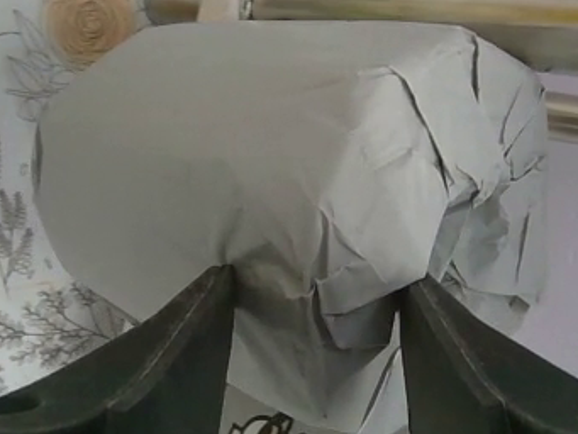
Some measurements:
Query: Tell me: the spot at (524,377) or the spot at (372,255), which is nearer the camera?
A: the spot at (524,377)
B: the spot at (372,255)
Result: A
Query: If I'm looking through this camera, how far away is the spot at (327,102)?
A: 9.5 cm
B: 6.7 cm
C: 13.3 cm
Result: C
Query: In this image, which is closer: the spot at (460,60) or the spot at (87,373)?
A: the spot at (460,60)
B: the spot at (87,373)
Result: B
